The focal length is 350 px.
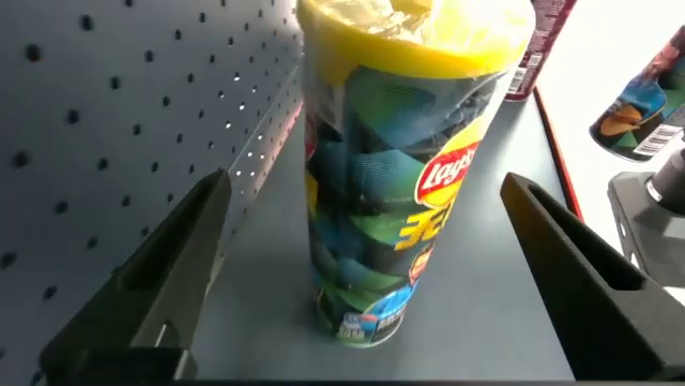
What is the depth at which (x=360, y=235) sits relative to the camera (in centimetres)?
15.1

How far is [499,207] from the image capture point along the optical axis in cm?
32.2

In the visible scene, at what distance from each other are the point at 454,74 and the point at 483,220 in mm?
243

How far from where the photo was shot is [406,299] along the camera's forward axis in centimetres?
20.6

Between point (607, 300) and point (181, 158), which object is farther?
point (181, 158)

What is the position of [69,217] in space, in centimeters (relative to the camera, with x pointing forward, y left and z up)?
(14.5, 11.4, -0.7)

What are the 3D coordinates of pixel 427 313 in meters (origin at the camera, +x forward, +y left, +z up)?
(0.253, -0.061, -0.082)

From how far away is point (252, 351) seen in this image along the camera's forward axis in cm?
23.2

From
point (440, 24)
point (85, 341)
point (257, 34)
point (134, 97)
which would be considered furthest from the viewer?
point (257, 34)

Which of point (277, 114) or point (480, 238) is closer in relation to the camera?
point (480, 238)

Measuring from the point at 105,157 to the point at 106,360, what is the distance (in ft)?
0.418

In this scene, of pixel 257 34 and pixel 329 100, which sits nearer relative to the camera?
pixel 329 100

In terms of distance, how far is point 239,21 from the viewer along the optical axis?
255mm

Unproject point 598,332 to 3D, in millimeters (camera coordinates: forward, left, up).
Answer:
(80, -59, -30)

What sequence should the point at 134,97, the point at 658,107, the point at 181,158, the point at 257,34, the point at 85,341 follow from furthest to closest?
the point at 658,107 > the point at 257,34 > the point at 181,158 > the point at 134,97 > the point at 85,341

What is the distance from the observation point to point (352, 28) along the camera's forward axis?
0.091 metres

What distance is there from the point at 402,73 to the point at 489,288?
0.727 ft

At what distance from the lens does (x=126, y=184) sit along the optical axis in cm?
17.4

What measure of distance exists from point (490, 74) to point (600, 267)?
0.058m

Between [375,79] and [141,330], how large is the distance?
0.082 meters

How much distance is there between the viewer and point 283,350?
233 mm

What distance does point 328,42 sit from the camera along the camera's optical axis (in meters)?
0.098

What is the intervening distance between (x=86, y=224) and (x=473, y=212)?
0.284m
